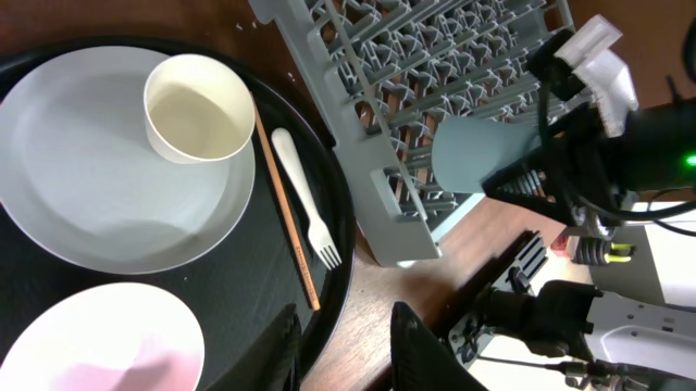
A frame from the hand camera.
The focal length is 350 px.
<question>Is it the surface at (574, 171) or the surface at (179, 201) that's farther from the camera? Answer in JSON.</question>
<answer>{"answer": "surface at (179, 201)"}</answer>
<question>Please tell me the depth of the surface at (188, 104) as seen from the camera. In metres, please. Answer in JSON.</question>
<answer>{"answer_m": 0.31}</answer>
<question>Please report the distance between the lens and the surface at (635, 124). In metres, please. Answer in JSON.</question>
<answer>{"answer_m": 0.23}</answer>
<question>What is the distance between the camera and the surface at (563, 99)? In metres, please. Answer in JSON.</question>
<answer>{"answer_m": 0.25}</answer>
<question>Of the two, the surface at (186, 295) and the surface at (74, 345), which one is farther back? Answer in JSON.</question>
<answer>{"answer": "surface at (186, 295)"}</answer>
<question>If I drew a straight line from the surface at (563, 99) to the surface at (635, 124), how long would it be? In metres, please. Answer in JSON.</question>
<answer>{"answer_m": 0.05}</answer>
<question>What's the distance between the surface at (574, 171) and the surface at (186, 295)? In metres, please. Answer in JSON.</question>
<answer>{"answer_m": 0.33}</answer>
